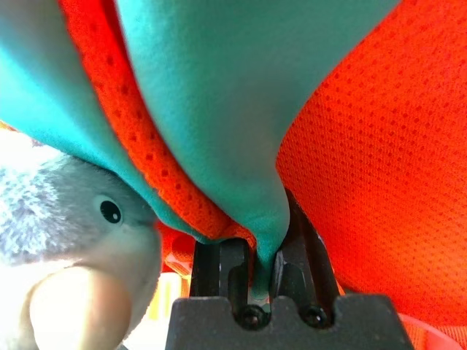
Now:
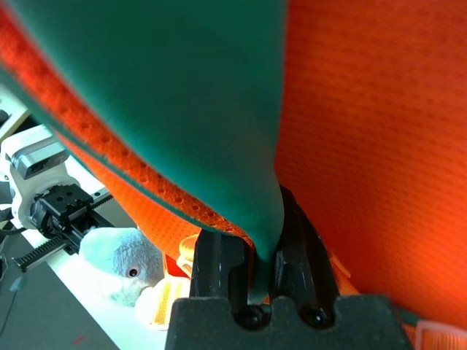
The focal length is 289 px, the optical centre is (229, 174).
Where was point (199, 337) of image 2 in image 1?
on the gripper
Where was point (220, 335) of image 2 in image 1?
on the gripper
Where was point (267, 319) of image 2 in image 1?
on the gripper
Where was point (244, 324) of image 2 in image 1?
on the gripper
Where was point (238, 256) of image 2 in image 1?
on the gripper
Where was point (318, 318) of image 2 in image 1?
on the gripper
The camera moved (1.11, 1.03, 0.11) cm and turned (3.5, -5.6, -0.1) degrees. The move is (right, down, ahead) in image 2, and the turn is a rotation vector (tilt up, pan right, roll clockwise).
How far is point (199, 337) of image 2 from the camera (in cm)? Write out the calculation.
In image 1: it moves with the camera, so can't triangulate
Depth ≈ 5.9 cm
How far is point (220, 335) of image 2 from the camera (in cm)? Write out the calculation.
In image 1: it moves with the camera, so can't triangulate
Depth ≈ 5.9 cm
